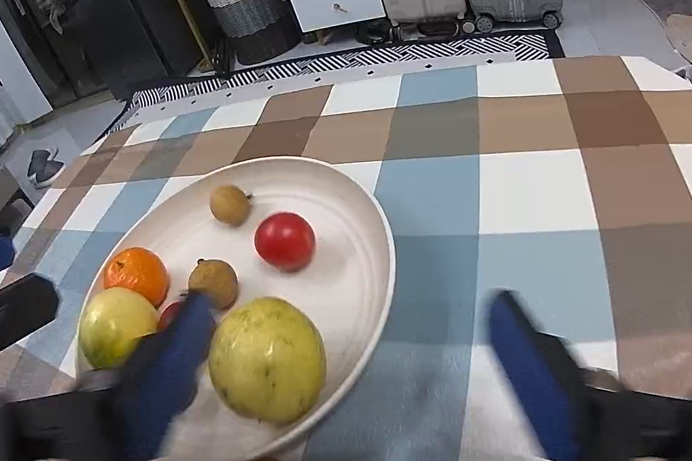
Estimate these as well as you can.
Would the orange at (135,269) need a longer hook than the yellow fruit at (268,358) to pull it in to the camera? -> yes
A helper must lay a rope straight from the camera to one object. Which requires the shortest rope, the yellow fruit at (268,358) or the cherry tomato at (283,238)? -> the yellow fruit
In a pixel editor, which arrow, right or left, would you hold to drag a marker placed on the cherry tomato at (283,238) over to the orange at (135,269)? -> left
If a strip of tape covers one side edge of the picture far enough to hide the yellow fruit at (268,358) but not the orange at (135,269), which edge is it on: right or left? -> right
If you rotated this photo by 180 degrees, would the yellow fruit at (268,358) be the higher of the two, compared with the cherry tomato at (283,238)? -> yes
